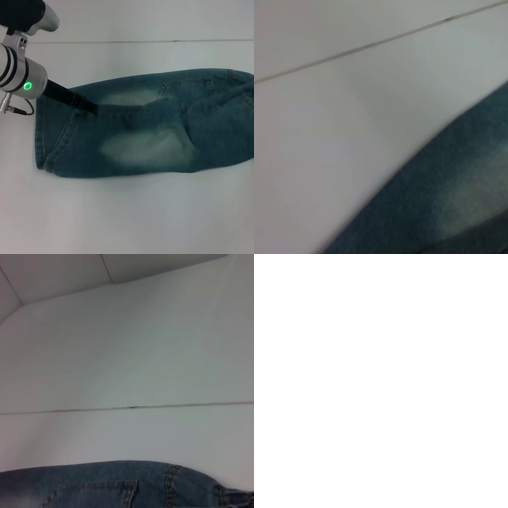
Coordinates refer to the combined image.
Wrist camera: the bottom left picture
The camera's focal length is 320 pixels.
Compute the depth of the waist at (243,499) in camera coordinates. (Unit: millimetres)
278mm
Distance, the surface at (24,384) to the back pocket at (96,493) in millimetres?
396mm
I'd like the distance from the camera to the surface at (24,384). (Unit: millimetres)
682mm
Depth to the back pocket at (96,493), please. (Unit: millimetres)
347mm
